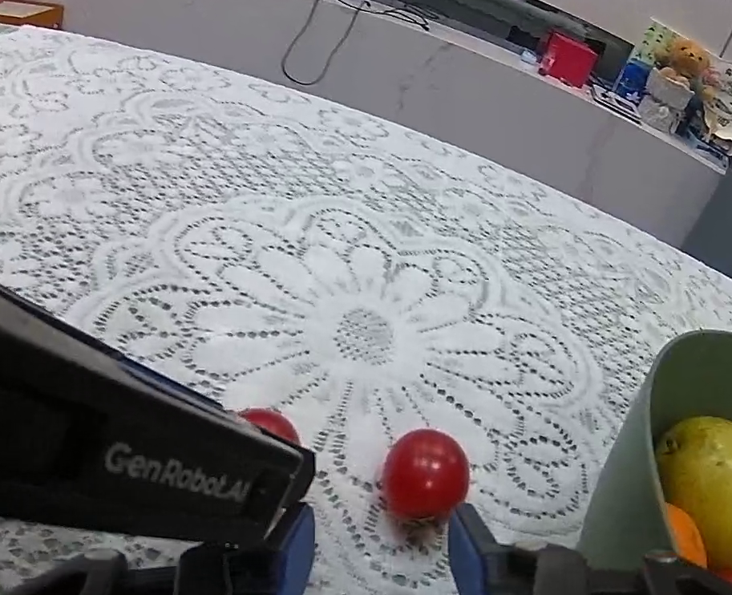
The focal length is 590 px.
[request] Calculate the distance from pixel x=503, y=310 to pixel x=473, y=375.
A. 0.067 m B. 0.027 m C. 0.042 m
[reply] A
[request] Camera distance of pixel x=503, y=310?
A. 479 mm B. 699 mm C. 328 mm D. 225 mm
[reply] C
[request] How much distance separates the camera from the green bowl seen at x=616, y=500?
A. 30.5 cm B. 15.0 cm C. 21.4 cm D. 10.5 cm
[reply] B
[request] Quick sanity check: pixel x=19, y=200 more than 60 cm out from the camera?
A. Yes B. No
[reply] B
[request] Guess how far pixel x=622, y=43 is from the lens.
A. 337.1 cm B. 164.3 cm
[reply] B
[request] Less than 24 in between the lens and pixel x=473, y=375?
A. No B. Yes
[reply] B
